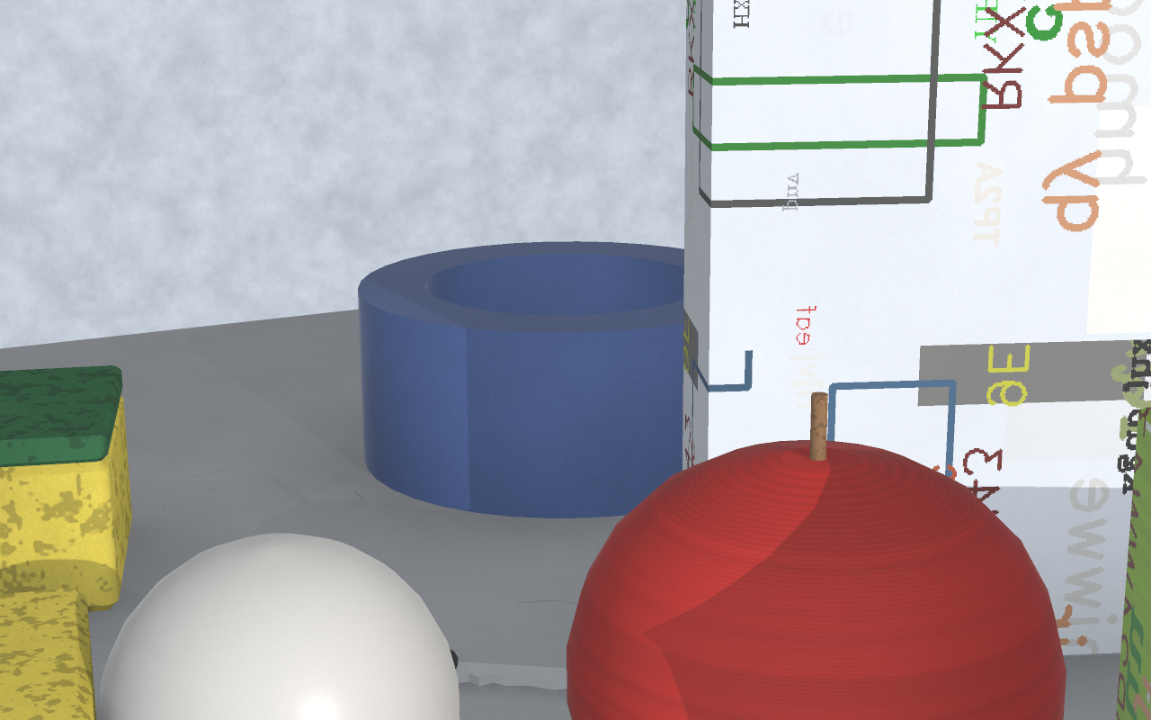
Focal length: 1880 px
Operator: What's the camera depth reading for the surface at [616, 517]?
Robot: About 0.47 meters.
Operator: The surface at [66, 256] is how far from the camera?
Robot: About 2.89 meters.
Operator: Of the surface at [102, 228] and the surface at [95, 361], which sits deeper in the scene?
Robot: The surface at [102, 228].
Operator: Could you estimate how far the surface at [227, 139] is from the camera?
Robot: About 2.90 meters.
